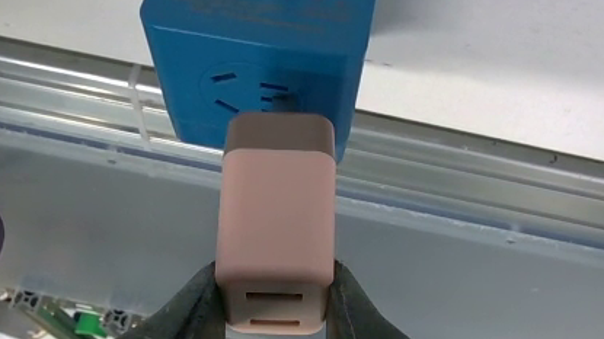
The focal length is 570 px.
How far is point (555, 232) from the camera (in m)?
0.327
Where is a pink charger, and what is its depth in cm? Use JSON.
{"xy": [274, 269], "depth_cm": 12.6}
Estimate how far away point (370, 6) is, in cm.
15.1
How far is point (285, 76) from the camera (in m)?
0.153
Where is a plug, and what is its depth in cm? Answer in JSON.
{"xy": [258, 8], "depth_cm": 14.8}
